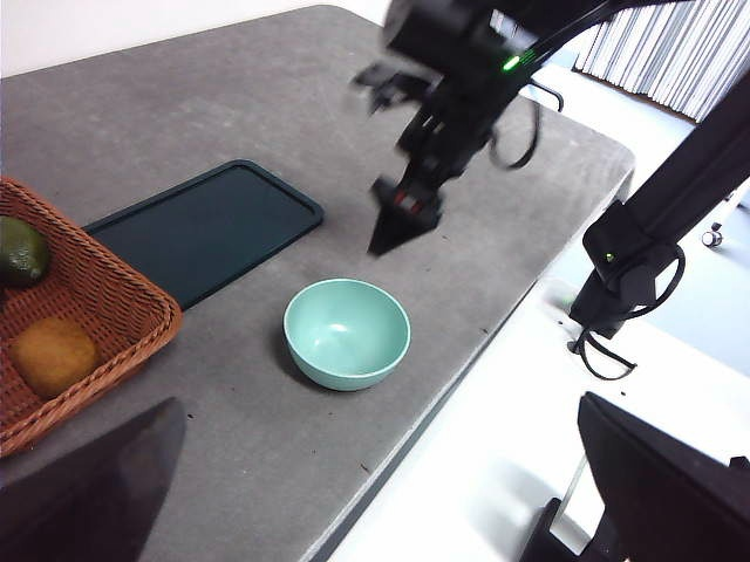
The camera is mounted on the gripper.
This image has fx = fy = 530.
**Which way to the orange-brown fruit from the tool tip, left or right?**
The answer is left.

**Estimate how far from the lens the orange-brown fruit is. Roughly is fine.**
It's 0.42 metres away.

